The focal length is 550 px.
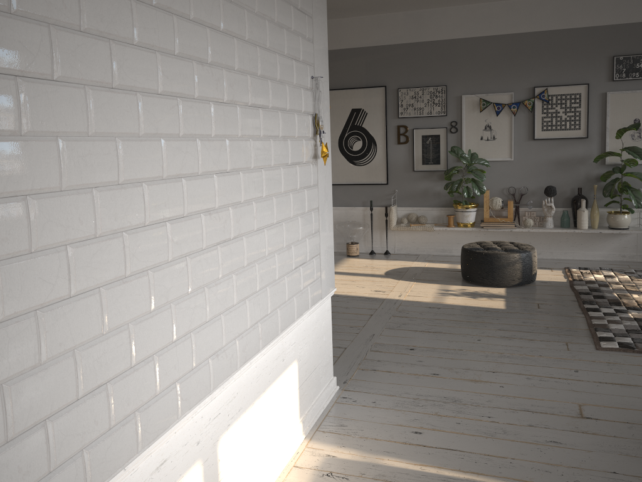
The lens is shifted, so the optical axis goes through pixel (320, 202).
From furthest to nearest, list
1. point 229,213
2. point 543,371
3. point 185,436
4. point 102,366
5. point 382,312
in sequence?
1. point 382,312
2. point 543,371
3. point 229,213
4. point 185,436
5. point 102,366

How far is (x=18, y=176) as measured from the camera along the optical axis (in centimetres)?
111

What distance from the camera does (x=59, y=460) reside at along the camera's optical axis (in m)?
1.21

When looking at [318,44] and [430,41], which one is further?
[430,41]

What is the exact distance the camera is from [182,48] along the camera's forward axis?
166cm

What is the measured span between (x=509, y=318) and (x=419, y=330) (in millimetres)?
778

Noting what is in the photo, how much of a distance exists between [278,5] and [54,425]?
70.4 inches

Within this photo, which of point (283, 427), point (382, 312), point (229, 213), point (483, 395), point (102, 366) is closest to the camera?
point (102, 366)

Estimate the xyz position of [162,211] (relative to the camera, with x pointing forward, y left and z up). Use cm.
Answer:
(157, 45, -2)

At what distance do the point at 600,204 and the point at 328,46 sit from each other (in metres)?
3.78

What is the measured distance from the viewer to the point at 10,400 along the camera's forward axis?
3.59 ft

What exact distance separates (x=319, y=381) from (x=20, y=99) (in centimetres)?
225

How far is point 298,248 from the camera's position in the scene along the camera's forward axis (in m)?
2.58

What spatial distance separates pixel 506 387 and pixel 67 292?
104 inches

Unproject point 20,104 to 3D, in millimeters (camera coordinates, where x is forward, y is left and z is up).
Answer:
(1118, 606, 198)

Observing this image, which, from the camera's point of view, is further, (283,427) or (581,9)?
(581,9)

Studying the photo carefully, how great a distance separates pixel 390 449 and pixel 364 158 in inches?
192

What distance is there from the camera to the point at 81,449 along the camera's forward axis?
1.28 m

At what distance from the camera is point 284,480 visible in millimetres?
2339

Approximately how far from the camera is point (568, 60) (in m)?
6.26

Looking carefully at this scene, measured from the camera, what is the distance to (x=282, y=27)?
7.88 feet

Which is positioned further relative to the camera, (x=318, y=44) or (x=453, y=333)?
(x=453, y=333)

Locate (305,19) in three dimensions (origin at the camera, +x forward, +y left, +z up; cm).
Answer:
(266, 8, 88)
